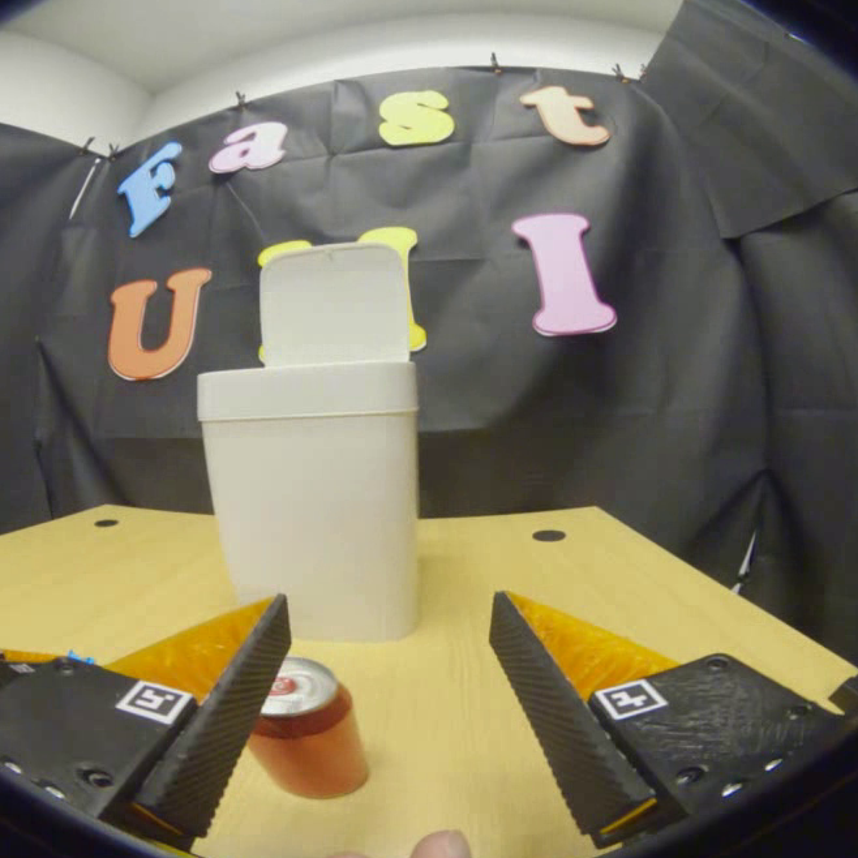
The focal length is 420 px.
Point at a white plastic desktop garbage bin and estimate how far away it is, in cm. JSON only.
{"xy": [308, 417], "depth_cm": 33.7}
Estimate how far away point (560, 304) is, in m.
0.723
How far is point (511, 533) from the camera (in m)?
0.664
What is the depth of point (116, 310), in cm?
91.7
